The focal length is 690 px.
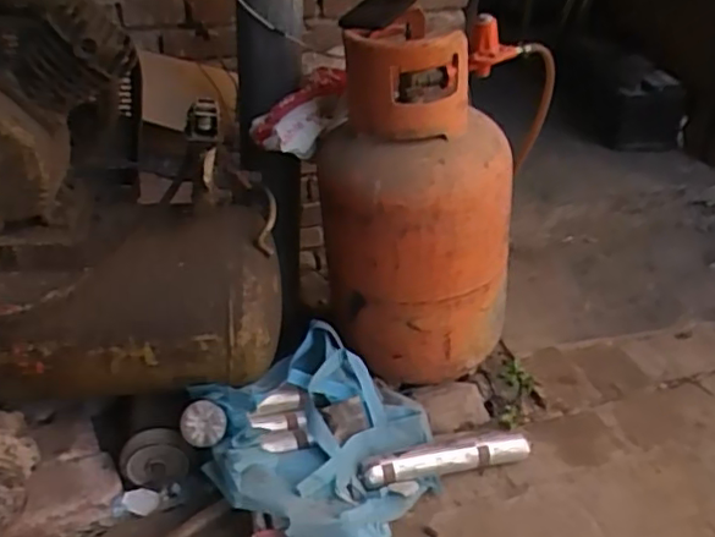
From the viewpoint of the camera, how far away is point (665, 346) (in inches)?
54.03

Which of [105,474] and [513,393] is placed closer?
[105,474]

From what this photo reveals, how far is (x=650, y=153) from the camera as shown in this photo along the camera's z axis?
1.808m

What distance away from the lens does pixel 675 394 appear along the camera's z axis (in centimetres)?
127.9

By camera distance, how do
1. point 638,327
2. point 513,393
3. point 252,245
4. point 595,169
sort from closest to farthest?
1. point 252,245
2. point 513,393
3. point 638,327
4. point 595,169

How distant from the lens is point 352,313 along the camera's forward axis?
3.946 ft

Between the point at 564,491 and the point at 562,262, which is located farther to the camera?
the point at 562,262

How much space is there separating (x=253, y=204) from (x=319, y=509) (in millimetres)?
459

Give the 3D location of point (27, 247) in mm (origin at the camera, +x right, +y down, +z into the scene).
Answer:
(-448, -28, 901)

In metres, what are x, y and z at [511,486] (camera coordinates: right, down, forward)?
(0.231, 0.329, 1.080)

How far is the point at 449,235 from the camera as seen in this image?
102.5 cm

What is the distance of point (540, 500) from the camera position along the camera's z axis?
1056mm

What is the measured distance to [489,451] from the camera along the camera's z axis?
109.3 cm

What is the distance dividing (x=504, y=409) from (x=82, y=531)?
71.1 centimetres

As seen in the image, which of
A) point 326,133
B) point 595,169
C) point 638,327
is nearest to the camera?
point 326,133

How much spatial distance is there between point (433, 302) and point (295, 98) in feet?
1.307

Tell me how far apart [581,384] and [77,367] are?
0.867m

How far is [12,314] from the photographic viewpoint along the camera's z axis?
90.1cm

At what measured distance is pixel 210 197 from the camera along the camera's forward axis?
3.190 ft

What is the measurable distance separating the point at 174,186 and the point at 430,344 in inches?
19.42

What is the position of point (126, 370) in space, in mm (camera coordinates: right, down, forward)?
(-338, 147, 987)

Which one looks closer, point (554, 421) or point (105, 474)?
point (105, 474)

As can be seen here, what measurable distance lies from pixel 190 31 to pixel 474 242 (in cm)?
67.0
